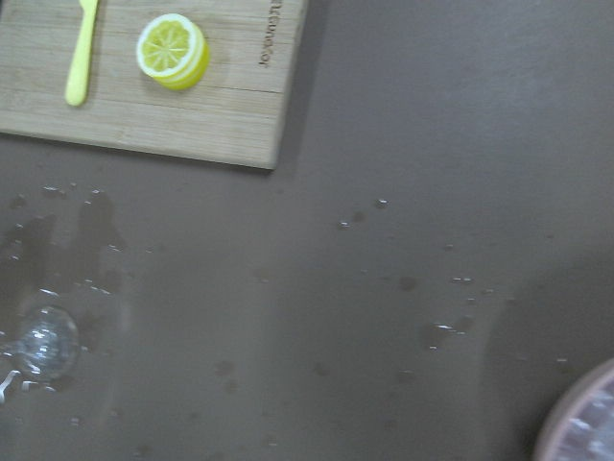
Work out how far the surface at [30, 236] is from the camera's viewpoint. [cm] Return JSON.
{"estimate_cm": 44.2}
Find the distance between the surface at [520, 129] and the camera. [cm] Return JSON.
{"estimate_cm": 35.0}
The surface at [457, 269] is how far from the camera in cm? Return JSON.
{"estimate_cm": 34.9}
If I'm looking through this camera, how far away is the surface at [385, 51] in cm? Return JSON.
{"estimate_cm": 38.2}
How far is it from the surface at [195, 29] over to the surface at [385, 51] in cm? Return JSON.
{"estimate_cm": 16.6}
